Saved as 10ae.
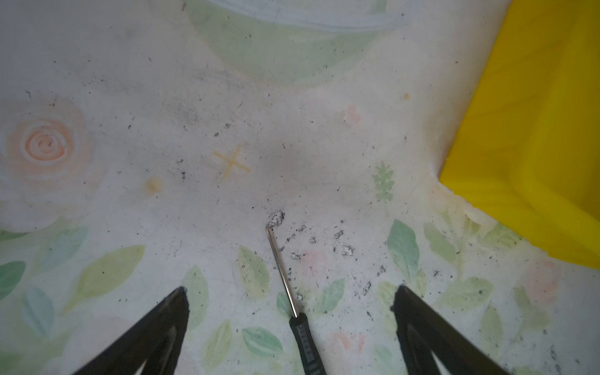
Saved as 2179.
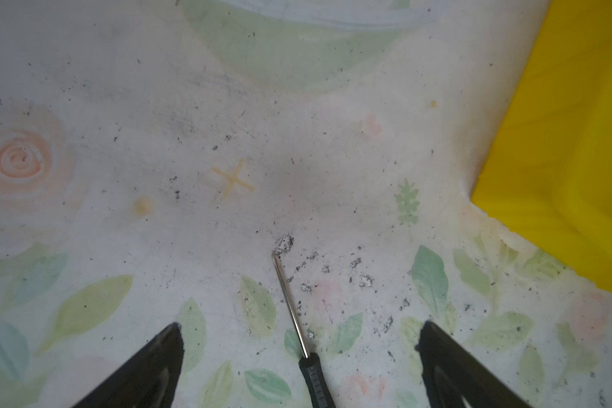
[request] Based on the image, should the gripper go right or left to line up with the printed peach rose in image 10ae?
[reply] Left.
